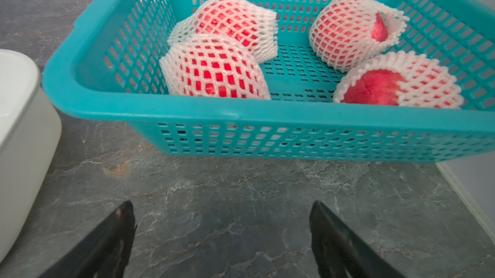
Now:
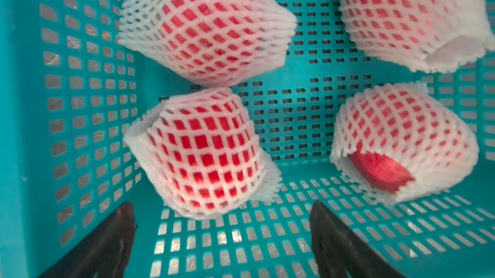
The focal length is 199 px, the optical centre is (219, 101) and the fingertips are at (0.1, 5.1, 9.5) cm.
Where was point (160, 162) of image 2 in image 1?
[180, 67]
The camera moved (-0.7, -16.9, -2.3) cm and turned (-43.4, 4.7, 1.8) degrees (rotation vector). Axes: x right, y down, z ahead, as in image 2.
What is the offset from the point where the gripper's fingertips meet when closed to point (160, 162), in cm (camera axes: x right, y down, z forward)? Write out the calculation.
In image 1: (180, 67)
Lens distortion: small
Corrected for the turn = (180, 67) rotated by (43.4, -4.7, -1.8) degrees = (125, -166)
Shift in y = -166 - 162 = -328 px
Pixels from centre = -166 - 101 = -267 px
Depth = (focal length · move down - pixels from centre · move ahead) / shift = (199 · (-16.9) - (-267) · (-2.3)) / (-328) = (-3363.1 - 614.1) / (-328) = -3977.2 / (-328) = 12.1 cm
Right of the camera ≈ -3.6 cm
Down from the camera ≈ 3.5 cm
Offset = (right, down, depth) - fingertips = (-3.6, 3.5, 12.1) - (0.1, 5.1, 9.5) = (-3.7, -1.6, 2.6) cm
If I closed now, would that point be between the fingertips? no
